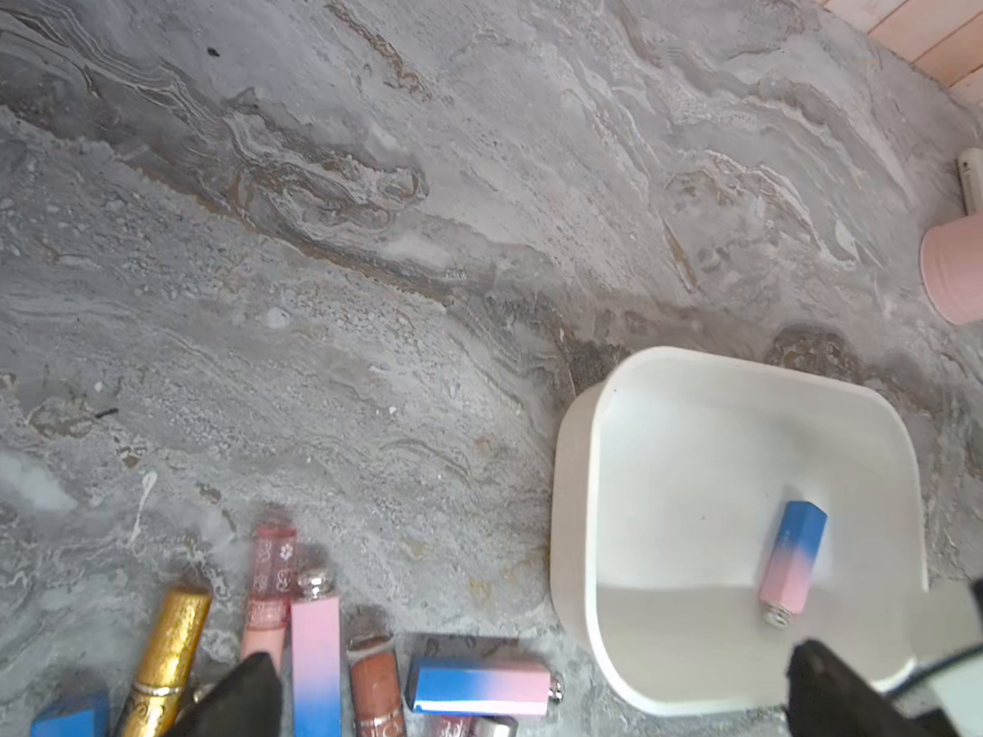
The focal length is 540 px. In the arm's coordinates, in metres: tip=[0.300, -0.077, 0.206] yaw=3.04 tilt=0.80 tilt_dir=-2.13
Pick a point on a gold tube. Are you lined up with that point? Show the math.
Gold tube: at (149, 714)
Spot straight below the gripper: (375, 558)
Error right in the image ≈ -0.084 m
Error up in the image ≈ -0.049 m
Image right, in the arm's axes = (cos(yaw), sin(yaw)) = (cos(3.04), sin(3.04)) = (-0.995, 0.101)
Image up, in the arm's axes = (-sin(yaw), cos(yaw)) = (-0.101, -0.995)
Move = error right × image right + error up × image up = -0.084 × (-0.995, 0.101) + (-0.049) × (-0.101, -0.995) = (0.089, 0.040) m
Target = tip + move = (0.300, -0.077) + (0.089, 0.040) = (0.389, -0.037) m
Distance to move = √(0.089² + 0.040²) = 0.098 m
Lined up (within 0.02 m)? 0.098 ≥ 0.02, so no
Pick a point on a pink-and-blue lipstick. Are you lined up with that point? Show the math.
Pink-and-blue lipstick: at (787, 576)
Spot straight below the gripper: (375, 558)
Error right in the image ≈ 0.252 m
Error up in the image ≈ -0.021 m
Image right, in the arm's axes = (cos(yaw), sin(yaw)) = (cos(3.04), sin(3.04)) = (-0.995, 0.101)
Image up, in the arm's axes = (-sin(yaw), cos(yaw)) = (-0.101, -0.995)
Move = error right × image right + error up × image up = 0.252 × (-0.995, 0.101) + (-0.021) × (-0.101, -0.995) = (-0.249, 0.046) m
Target = tip + move = (0.300, -0.077) + (-0.249, 0.046) = (0.051, -0.031) m
Distance to move = √((-0.249)² + 0.046²) = 0.253 m
Lined up (within 0.02 m)? 0.253 ≥ 0.02, so no
